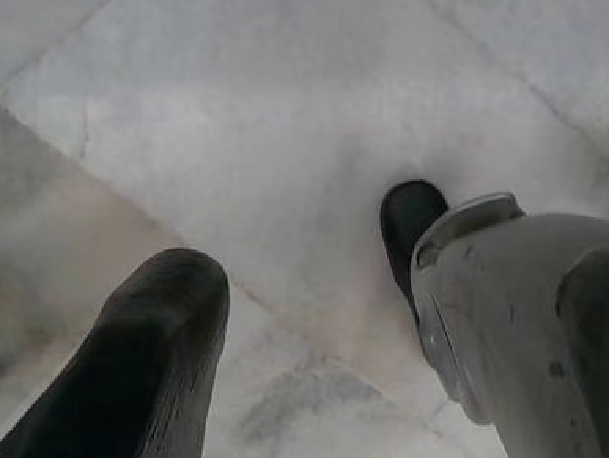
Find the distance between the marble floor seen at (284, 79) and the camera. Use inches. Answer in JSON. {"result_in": 23.0}
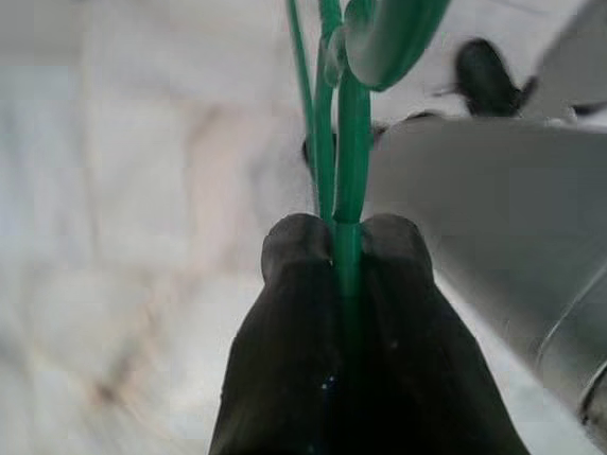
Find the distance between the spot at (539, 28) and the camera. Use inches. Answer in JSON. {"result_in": 22.5}
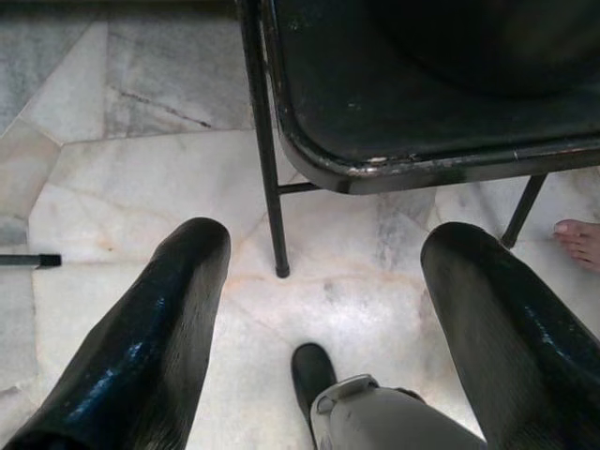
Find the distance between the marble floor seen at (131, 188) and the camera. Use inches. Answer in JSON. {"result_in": 27.1}
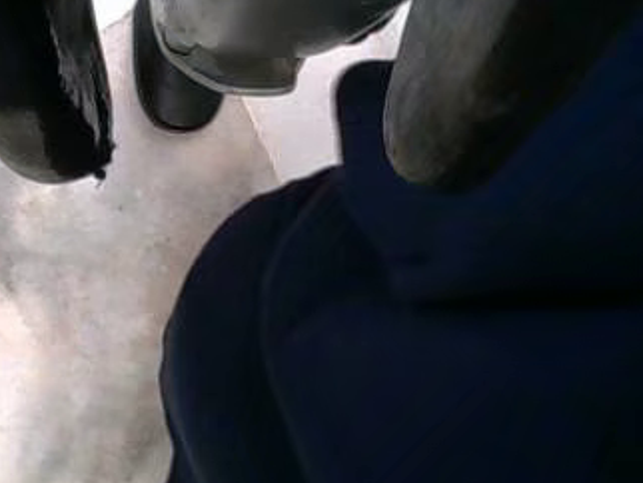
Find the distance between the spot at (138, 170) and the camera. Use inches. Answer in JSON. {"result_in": 23.5}
